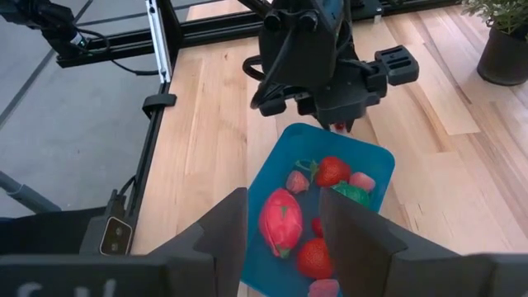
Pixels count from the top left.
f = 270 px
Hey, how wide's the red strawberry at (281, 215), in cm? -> about 4.6cm
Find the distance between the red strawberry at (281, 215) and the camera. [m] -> about 0.283m
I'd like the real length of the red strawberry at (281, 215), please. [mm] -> about 72mm
